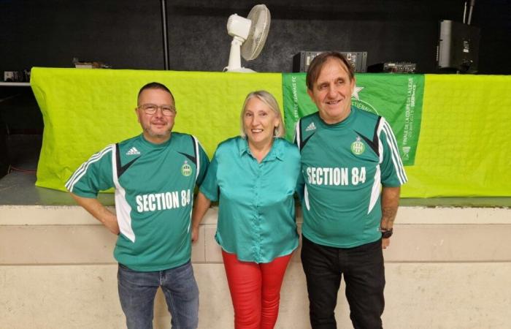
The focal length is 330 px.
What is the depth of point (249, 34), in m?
1.894
